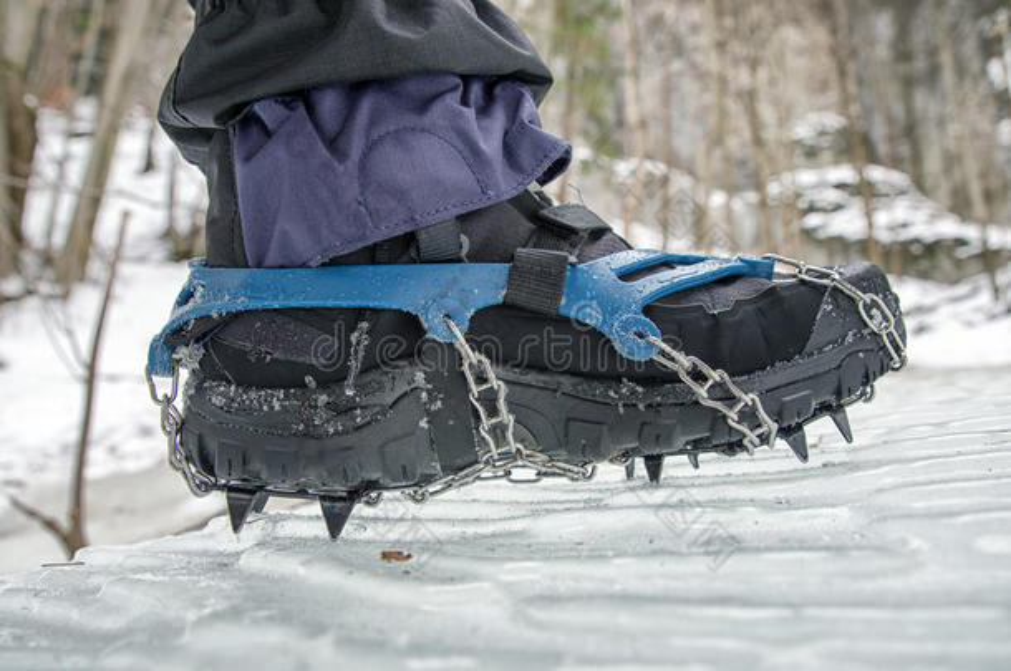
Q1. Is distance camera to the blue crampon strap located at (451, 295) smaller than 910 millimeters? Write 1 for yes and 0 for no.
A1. 1

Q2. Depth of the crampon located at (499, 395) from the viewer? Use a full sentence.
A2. In this image, the depth of the crampon located at (499, 395) is roughly 446 millimeters.

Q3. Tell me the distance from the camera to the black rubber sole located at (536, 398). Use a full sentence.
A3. From the look of it, the black rubber sole located at (536, 398) is 464 millimeters from the camera.

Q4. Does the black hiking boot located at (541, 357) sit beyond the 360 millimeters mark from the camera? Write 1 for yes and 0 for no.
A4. 1

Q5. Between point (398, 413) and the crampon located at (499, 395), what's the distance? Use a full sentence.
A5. Taking depth into account, point (398, 413) and the crampon located at (499, 395) are 43 millimeters apart.

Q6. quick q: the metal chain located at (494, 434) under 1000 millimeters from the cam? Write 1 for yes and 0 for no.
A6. 1

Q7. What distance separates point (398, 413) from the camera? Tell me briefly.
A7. The range from the camera to point (398, 413) is 456 millimeters.

